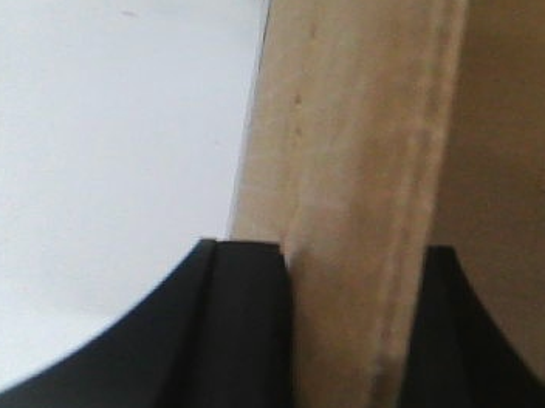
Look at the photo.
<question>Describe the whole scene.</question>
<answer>Two dark, blurry shapes reach in from the bottom of a close-up view. Between and above them is a tan, wood-like surface with a raised edge and a few small dark marks. A plain, pale surface fills the left side.</answer>
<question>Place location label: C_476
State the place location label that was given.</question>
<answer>The place location label is C_476.</answer>
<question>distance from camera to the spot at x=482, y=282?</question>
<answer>0.360m.</answer>
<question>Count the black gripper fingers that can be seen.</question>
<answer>Two fingers.</answer>
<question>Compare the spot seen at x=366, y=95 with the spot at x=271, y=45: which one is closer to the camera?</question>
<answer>The spot seen at x=366, y=95.</answer>
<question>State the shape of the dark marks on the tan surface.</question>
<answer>Small, roundish spots.</answer>
